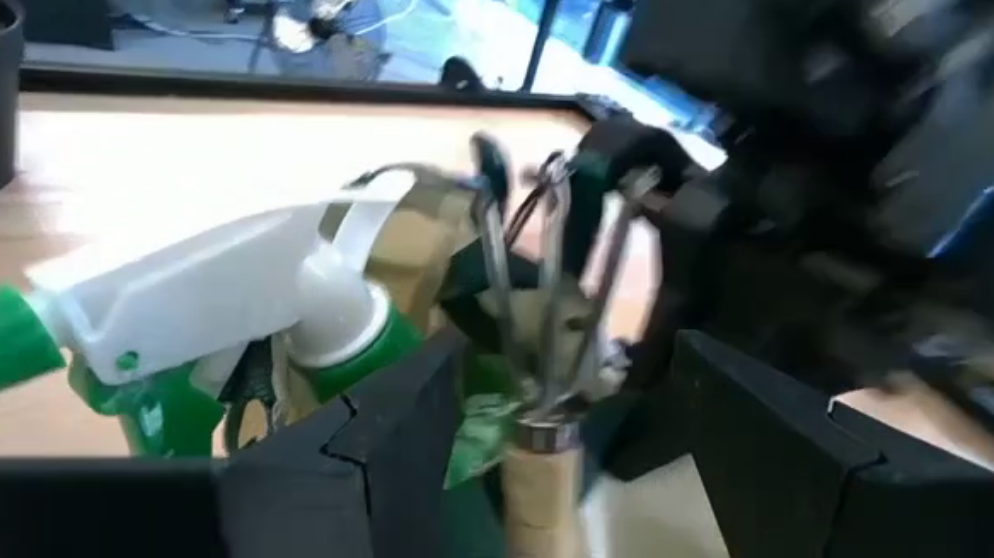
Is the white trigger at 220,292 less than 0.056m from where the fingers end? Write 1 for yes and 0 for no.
0
